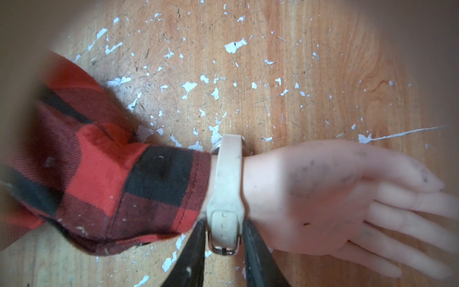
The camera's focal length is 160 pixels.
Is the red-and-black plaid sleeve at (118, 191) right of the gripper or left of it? left
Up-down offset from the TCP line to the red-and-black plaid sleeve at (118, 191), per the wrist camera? 2.8 centimetres up
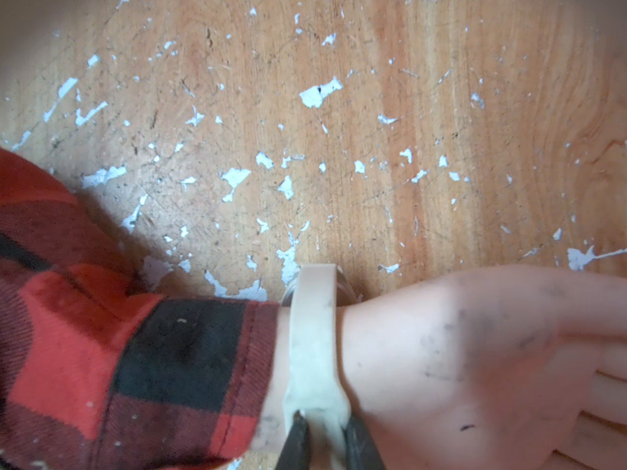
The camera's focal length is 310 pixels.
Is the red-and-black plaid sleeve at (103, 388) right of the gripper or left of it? left
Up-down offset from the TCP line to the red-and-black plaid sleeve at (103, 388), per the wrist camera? 1.7 centimetres up
